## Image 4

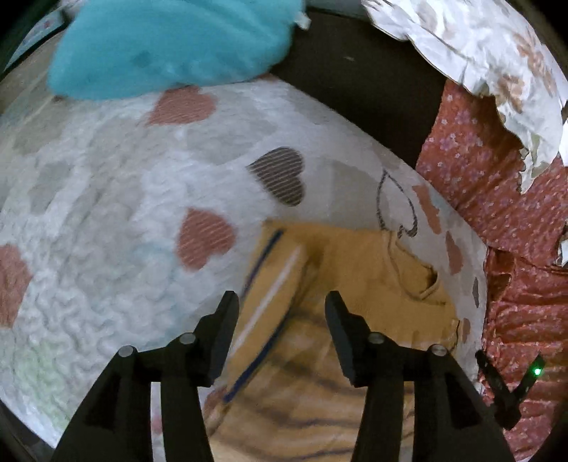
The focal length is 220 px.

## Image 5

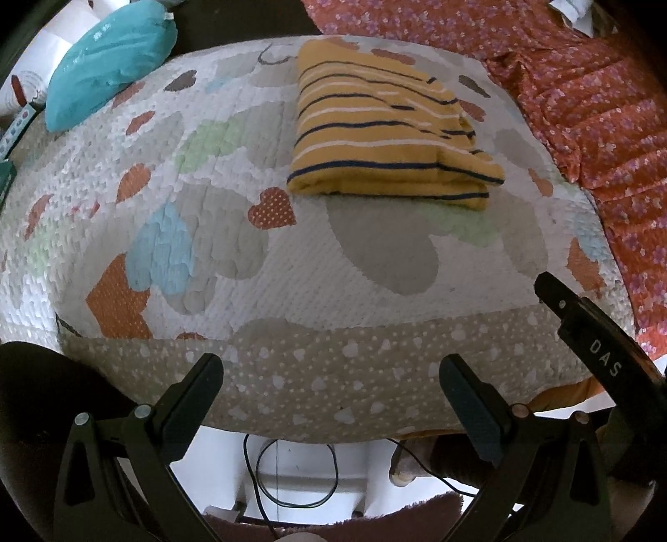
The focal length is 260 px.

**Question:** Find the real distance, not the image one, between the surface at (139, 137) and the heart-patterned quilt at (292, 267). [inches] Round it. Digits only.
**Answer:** 13

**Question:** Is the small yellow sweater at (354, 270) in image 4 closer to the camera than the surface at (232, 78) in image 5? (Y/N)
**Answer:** Y

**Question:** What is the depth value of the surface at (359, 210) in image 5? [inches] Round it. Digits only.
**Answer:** 9

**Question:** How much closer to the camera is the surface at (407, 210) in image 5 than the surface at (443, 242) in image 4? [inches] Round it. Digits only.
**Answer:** 5

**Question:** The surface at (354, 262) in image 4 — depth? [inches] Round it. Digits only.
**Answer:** 9

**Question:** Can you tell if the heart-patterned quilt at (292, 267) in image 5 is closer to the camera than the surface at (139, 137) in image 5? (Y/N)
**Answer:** Y

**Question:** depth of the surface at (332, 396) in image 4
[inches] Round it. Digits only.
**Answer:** 7

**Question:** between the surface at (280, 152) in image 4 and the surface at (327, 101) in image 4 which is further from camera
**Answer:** surface at (327, 101) in image 4

